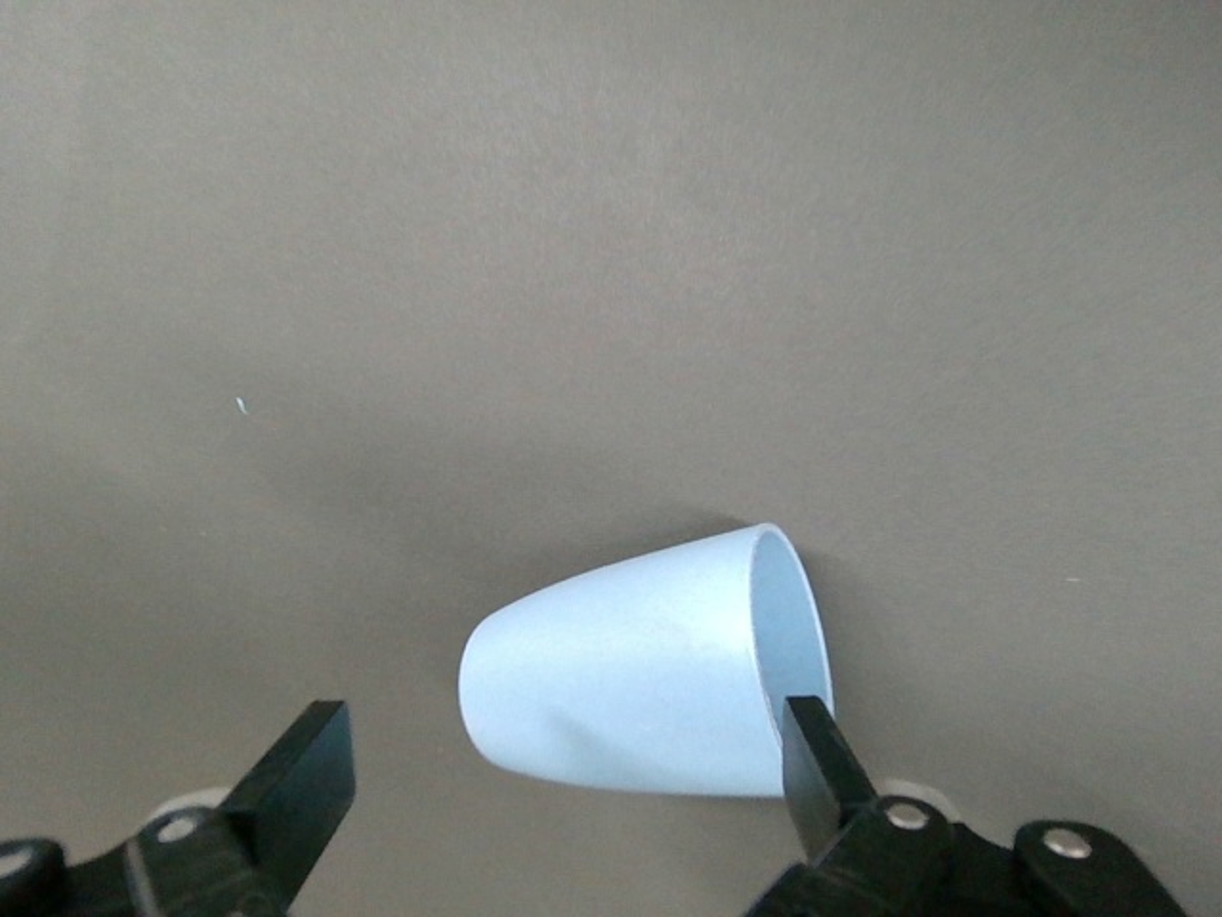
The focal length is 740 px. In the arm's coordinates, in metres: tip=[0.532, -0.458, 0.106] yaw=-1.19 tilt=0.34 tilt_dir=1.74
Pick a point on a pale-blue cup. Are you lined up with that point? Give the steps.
Pale-blue cup: pixel (640, 669)
Spot straight below the gripper: (621, 696)
Gap right in the image ≈ 0.006 m
Gap up in the image ≈ 0.007 m
Image right, in the arm's axes = (cos(yaw), sin(yaw)) = (cos(-1.19), sin(-1.19)) = (0.372, -0.928)
Image up, in the arm's axes = (-sin(yaw), cos(yaw)) = (0.928, 0.372)
Move = gap right × image right + gap up × image up = 0.006 × (0.372, -0.928) + 0.007 × (0.928, 0.372) = (0.009, -0.003) m
Goal = tip + move = (0.532, -0.458) + (0.009, -0.003) = (0.541, -0.461) m
Distance to move = √(0.009² + (-0.003)²) = 0.009 m
Lined up (within 0.02 m)? 0.009 < 0.02, so yes
